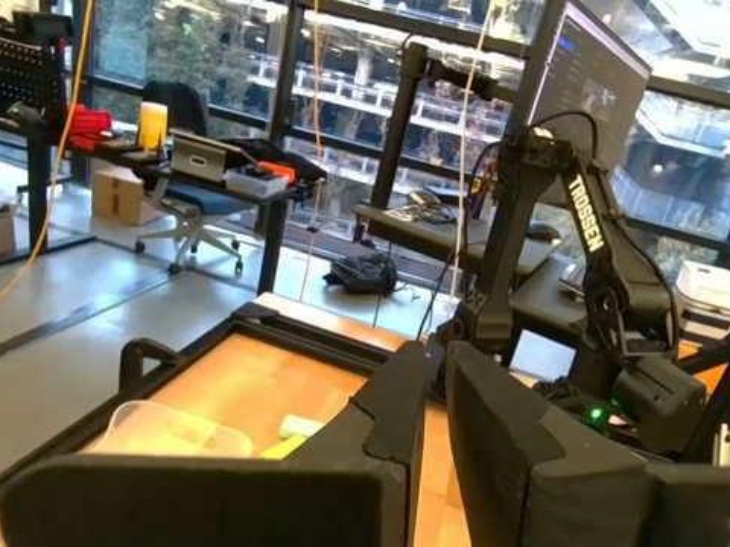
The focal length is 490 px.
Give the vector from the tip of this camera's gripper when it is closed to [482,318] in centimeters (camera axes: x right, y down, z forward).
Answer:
(15.3, 4.4, 58.5)

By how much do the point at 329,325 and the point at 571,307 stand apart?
1.910 ft

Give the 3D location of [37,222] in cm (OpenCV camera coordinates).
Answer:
(-180.5, -28.0, 279.4)

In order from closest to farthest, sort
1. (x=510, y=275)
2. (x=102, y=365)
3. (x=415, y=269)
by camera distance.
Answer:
(x=510, y=275) < (x=102, y=365) < (x=415, y=269)

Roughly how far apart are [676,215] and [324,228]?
7.830 feet

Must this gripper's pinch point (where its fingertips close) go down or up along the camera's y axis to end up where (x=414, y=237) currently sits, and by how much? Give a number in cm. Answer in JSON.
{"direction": "up", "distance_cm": 10.5}

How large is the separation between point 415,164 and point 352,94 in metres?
0.69

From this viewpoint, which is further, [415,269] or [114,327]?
[415,269]

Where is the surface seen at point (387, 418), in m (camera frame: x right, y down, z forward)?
(0.003, 0.020, 0.069)

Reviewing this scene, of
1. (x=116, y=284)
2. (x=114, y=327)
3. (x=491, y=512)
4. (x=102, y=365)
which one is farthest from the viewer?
(x=116, y=284)

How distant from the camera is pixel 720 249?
3031 mm

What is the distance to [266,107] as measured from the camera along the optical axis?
3655 mm

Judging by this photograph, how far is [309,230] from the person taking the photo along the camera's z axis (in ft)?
11.21

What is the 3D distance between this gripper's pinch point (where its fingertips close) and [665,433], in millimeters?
450

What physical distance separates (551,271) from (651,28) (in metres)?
2.47

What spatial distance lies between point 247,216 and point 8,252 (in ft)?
4.75

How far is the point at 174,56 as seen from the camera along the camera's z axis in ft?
12.26

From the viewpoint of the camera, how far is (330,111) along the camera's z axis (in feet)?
11.72

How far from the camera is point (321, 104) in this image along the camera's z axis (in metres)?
3.58

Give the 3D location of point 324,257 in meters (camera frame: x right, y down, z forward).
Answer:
(-0.283, -0.113, 3.553)

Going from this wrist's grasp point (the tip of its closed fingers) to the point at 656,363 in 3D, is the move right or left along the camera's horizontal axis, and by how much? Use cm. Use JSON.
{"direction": "right", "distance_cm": 27.6}

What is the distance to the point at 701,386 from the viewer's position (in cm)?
44.2

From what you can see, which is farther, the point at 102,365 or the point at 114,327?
the point at 114,327

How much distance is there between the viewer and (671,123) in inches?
116.27

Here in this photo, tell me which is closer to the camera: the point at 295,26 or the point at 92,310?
the point at 92,310

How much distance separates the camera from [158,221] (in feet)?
11.82
